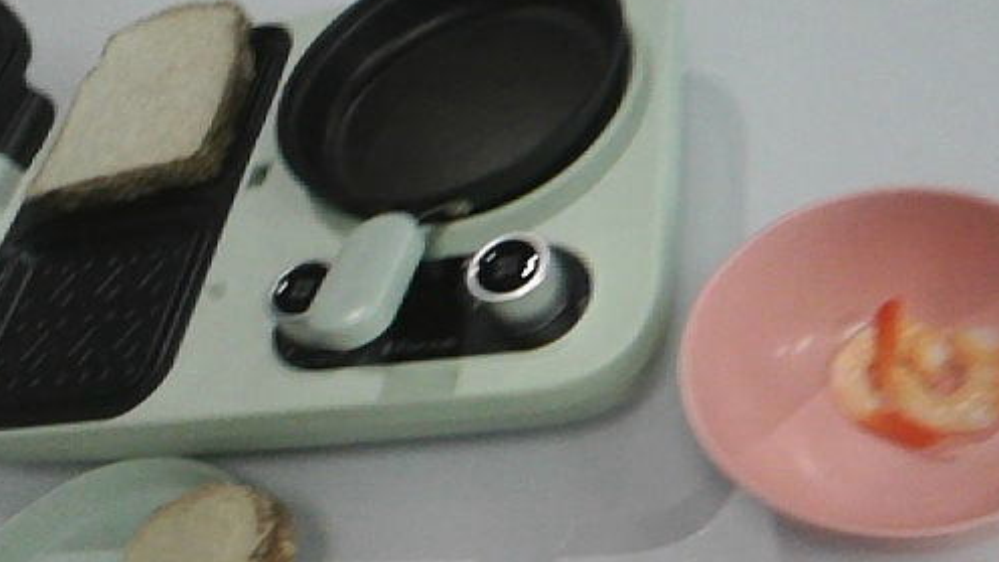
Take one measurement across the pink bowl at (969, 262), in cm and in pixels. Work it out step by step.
Physical size ≈ 11.7 cm
Opposite edges: (903, 190), (903, 536)
Size in pixels = 536 - 190 = 346 px
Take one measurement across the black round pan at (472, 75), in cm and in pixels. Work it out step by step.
Physical size ≈ 15.5 cm
Opposite edges: (288, 159), (621, 16)
Size in pixels = √((621 - 288)² + (159 - 16)²) = 362 px
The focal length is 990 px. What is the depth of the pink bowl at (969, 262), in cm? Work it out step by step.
Distance from the camera = focal length · physical size / size in pixels = 990 · 11.7 / 346 = 33.5 cm
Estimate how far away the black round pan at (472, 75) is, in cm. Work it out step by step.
Distance from the camera = focal length · physical size / size in pixels = 990 · 15.5 / 362 = 42.4 cm
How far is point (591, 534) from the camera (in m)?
0.376
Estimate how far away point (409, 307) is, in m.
0.382
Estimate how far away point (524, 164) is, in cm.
38.5
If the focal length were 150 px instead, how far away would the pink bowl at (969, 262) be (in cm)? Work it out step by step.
Distance from the camera = focal length · physical size / size in pixels = 150 · 11.7 / 346 = 5.1 cm
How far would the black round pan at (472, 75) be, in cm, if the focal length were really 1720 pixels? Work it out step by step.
Distance from the camera = focal length · physical size / size in pixels = 1720 · 15.5 / 362 = 73.6 cm
